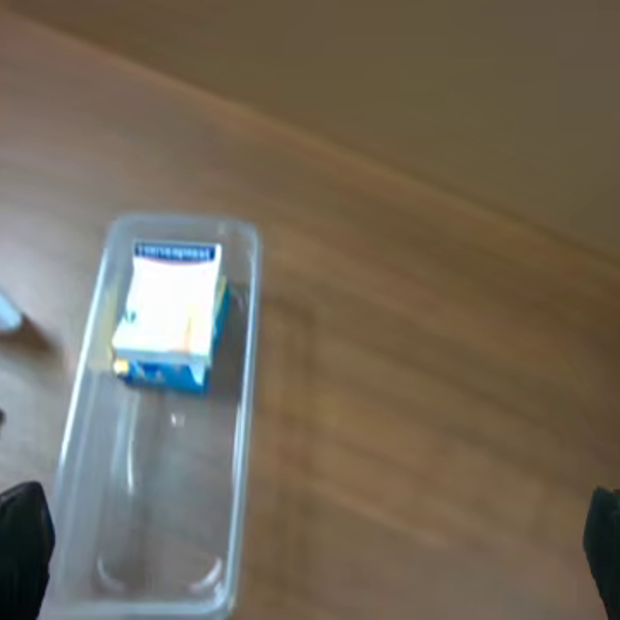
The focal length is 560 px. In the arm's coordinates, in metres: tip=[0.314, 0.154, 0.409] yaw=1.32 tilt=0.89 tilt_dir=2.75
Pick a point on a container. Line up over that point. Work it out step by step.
Container: at (148, 505)
Going straight down, the gripper lands at: (252, 565)
Offset right in the picture: about -0.091 m
Offset up in the picture: about 0.047 m
Picture right, in the arm's axes = (cos(yaw), sin(yaw)) = (cos(1.32), sin(1.32)) = (0.248, 0.969)
Picture up, in the arm's axes = (-sin(yaw), cos(yaw)) = (-0.969, 0.248)
Move = offset right * picture right + offset up * picture up = -0.091 * (0.248, 0.969) + 0.047 * (-0.969, 0.248) = (-0.068, -0.077) m
Target = tip + move = (0.314, 0.154) + (-0.068, -0.077) = (0.246, 0.077) m
Distance to move = sqrt((-0.068)^2 + (-0.077)^2) = 0.103 m
Lined up to begin with (within 0.02 m)? 0.103 >= 0.02, so no
